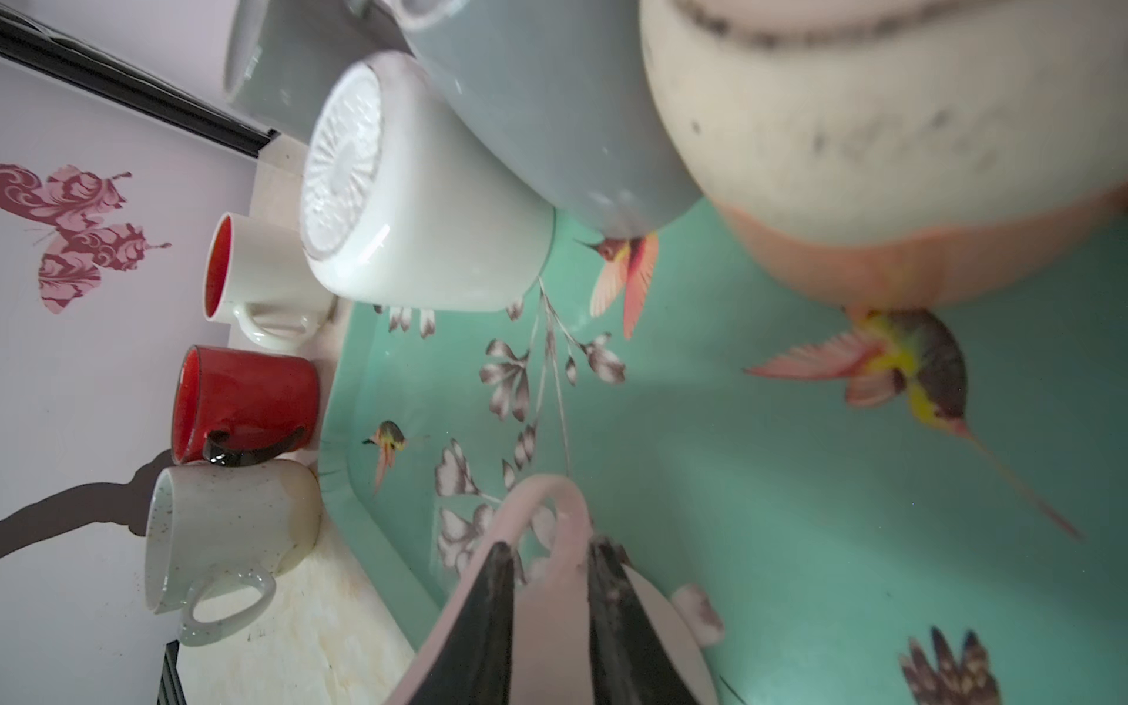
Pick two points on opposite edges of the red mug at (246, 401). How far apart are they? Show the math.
Physical size ≈ 9.1 cm
Opposite edges: (240, 466), (251, 351)
Size in pixels = √((251 - 240)² + (466 - 351)²) = 116 px
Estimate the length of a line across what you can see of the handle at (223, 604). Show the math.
Physical size ≈ 4.1 cm
Opposite edges: (208, 575), (237, 630)
Size in pixels = √((237 - 208)² + (630 - 575)²) = 62 px
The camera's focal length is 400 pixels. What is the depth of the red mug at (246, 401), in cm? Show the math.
Depth = focal length × physical size / size in pixels = 400 × 9.1 / 116 = 31.4 cm
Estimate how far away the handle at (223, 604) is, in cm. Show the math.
Depth = focal length × physical size / size in pixels = 400 × 4.1 / 62 = 26.5 cm
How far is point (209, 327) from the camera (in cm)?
61.1
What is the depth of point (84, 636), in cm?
54.5
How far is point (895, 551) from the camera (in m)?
0.109
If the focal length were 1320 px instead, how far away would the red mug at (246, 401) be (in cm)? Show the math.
Depth = focal length × physical size / size in pixels = 1320 × 9.1 / 116 = 103.6 cm
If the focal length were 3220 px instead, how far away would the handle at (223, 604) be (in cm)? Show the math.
Depth = focal length × physical size / size in pixels = 3220 × 4.1 / 62 = 212.9 cm
